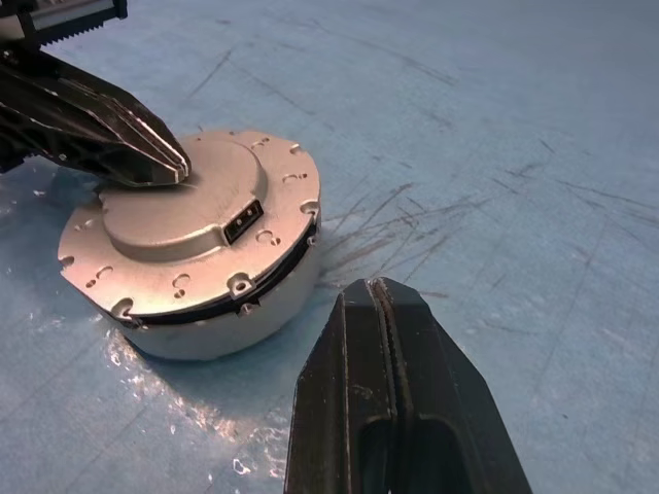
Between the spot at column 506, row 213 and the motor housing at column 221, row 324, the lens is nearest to the motor housing at column 221, row 324.
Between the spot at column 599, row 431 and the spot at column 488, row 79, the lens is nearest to the spot at column 599, row 431.
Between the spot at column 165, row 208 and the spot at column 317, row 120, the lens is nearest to the spot at column 165, row 208.
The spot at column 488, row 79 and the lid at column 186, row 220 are 22.1 cm apart.
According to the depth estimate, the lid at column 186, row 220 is 12.4 cm from the camera.
